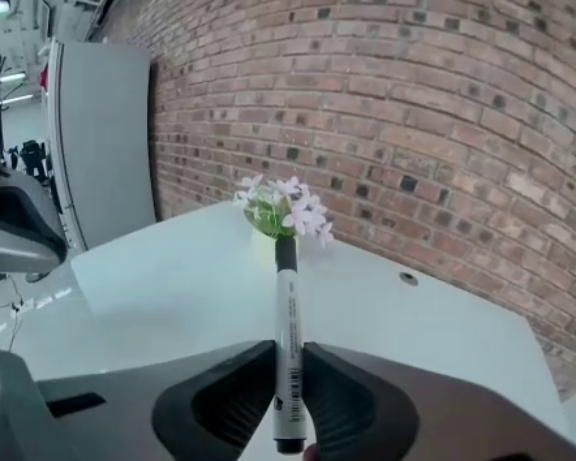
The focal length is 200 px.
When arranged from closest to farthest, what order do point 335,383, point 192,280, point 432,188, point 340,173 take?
1. point 335,383
2. point 192,280
3. point 432,188
4. point 340,173

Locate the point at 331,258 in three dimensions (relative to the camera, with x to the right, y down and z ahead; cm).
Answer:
(12.2, 7.8, 53.8)

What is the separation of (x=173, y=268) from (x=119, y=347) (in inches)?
8.15

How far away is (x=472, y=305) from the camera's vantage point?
415mm

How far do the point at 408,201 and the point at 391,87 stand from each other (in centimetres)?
31.9

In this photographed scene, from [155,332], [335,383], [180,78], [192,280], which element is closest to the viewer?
[335,383]

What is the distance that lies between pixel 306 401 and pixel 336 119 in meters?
0.644

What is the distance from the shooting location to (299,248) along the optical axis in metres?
0.560

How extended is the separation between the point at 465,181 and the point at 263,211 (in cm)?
52.9

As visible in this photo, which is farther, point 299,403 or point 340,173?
point 340,173

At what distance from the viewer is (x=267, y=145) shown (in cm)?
69.8

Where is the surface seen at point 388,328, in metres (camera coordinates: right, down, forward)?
(0.200, 0.192, 0.335)

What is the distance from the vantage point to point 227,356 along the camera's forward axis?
0.264ft

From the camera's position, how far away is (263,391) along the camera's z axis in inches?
3.45

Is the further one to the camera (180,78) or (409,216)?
(180,78)

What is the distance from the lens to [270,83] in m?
0.611

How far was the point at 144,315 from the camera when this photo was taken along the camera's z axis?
11.27 inches

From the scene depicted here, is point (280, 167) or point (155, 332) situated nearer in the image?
point (155, 332)

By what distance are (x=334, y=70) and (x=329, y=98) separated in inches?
3.37

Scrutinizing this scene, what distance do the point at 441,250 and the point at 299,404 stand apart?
2.012ft

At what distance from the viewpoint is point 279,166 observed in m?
0.701

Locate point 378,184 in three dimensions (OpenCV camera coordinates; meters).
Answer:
(0.265, -0.139, 0.546)

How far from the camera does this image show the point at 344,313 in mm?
364
